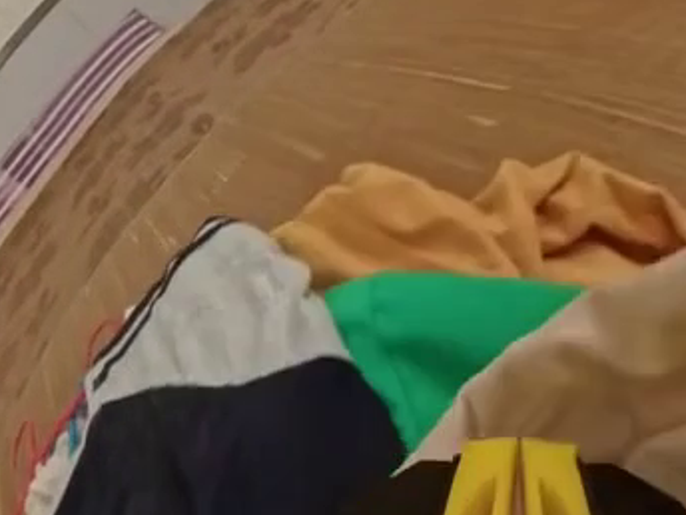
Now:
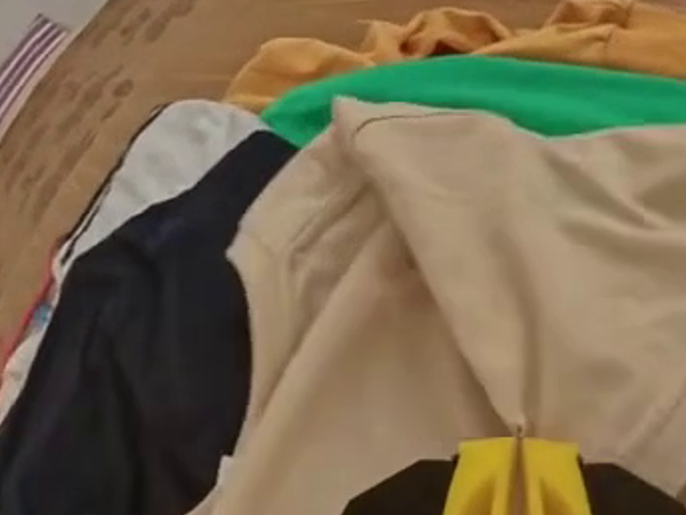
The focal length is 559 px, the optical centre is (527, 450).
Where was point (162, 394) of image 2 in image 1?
out of view
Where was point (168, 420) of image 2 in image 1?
out of view
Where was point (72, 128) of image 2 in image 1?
[147, 156]
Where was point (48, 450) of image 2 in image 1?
out of view
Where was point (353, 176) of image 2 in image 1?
out of view
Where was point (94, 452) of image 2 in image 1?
out of view
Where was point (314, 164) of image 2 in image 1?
hidden
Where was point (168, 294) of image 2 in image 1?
out of view
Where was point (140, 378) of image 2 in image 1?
out of view
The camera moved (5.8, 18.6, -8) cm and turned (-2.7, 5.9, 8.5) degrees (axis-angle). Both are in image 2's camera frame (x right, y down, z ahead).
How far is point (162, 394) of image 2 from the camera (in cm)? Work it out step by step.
Same point in image 1: out of view, so can't triangulate
Depth by eye: about 33.3 cm
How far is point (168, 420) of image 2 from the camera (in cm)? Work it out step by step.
Same point in image 1: out of view, so can't triangulate
Depth by eye: about 32.7 cm
